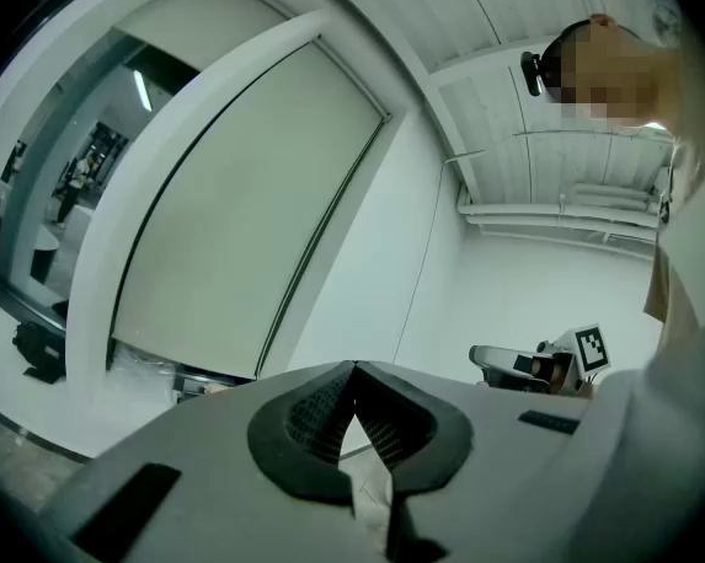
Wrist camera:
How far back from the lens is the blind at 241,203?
72.6 centimeters.
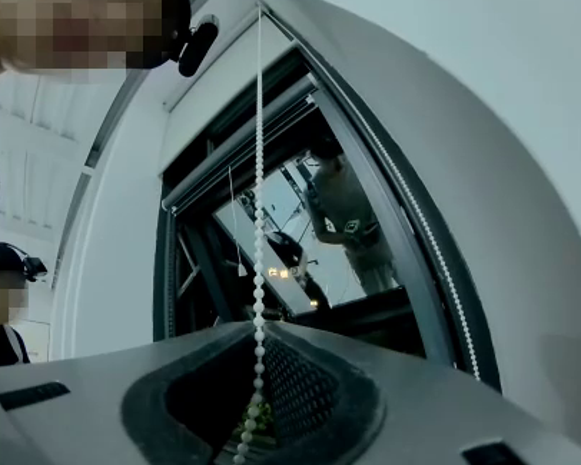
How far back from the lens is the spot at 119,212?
62.0 centimeters.
